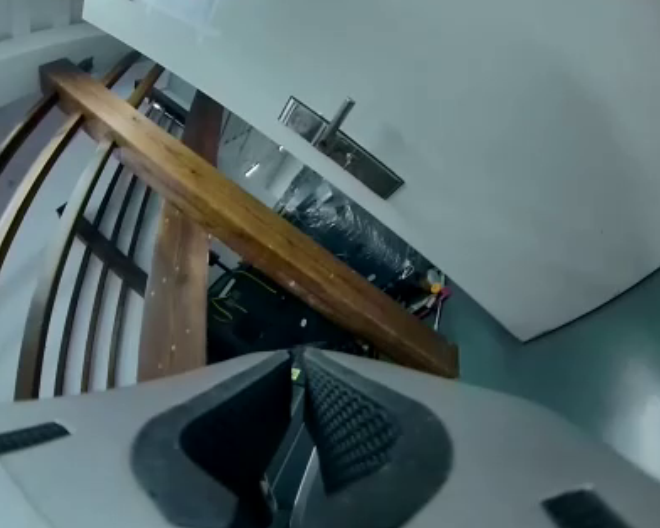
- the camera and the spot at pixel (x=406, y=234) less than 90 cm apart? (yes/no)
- Yes.
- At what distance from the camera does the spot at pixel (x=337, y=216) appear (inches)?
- I'd estimate 53.7 in.
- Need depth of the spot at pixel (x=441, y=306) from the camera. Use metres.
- About 1.443 m from the camera.
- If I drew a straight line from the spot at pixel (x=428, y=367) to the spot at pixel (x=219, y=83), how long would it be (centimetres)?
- That's roughly 131.0 cm.
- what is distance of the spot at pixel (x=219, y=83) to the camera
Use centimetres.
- Roughly 52.0 cm.
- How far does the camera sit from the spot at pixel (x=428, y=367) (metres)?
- Its depth is about 1.096 m.
